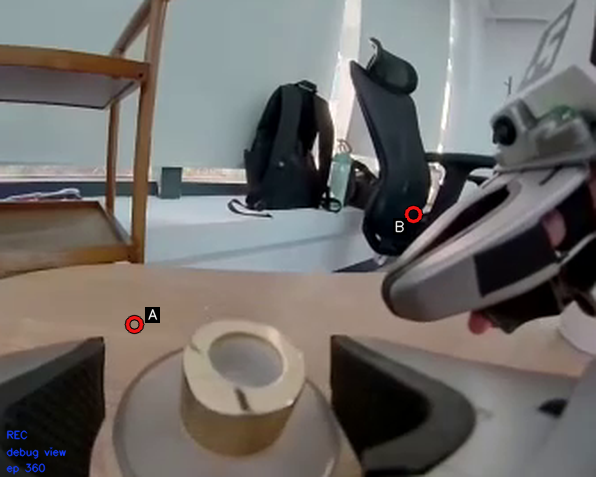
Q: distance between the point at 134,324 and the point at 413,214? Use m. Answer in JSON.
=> {"value_m": 1.173}
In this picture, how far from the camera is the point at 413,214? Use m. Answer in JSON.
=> {"value_m": 1.163}
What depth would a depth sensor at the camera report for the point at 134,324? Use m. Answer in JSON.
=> {"value_m": 0.186}
